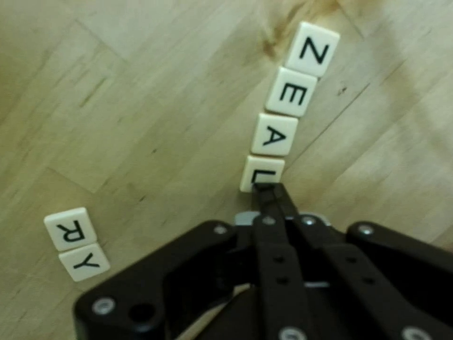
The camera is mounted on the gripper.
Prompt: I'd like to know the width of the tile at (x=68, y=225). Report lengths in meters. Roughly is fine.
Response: Just about 0.02 meters.

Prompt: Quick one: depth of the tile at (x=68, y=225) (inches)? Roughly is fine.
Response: 6 inches, roughly.

